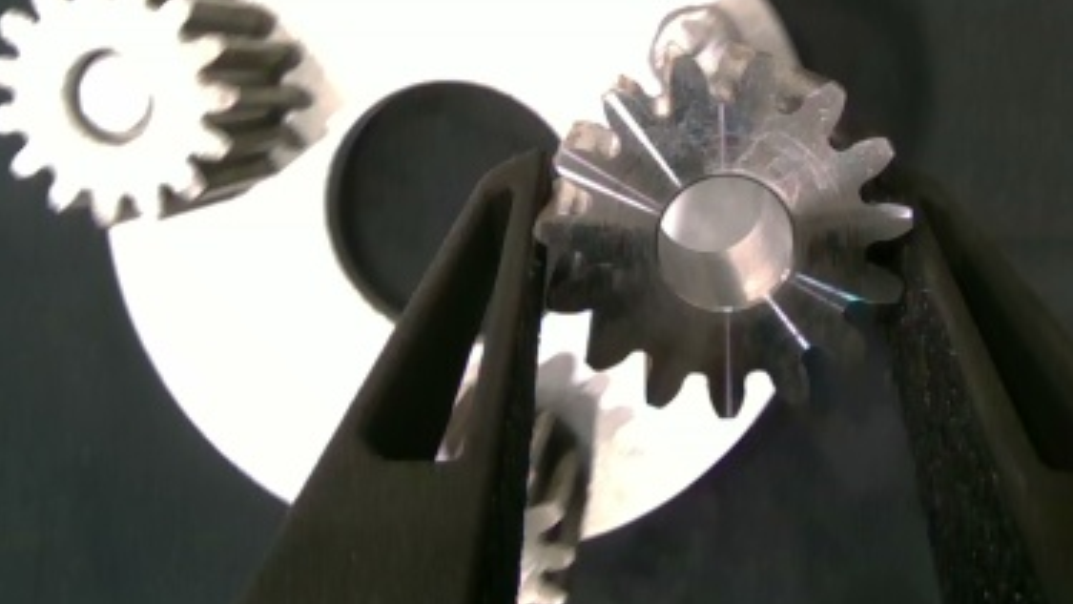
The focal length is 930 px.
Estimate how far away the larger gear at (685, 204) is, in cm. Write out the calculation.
Physical size ~ 3.7 cm
Edges: (576, 128), (846, 317)
Apparent size = sqrt((846 - 576)**2 + (317 - 128)**2) = 330 px
Depth = focal length * physical size / apparent size = 930 * 3.7 / 330 = 10.4 cm
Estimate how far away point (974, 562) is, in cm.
8.6
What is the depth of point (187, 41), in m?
0.147
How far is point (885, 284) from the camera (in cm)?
10.6
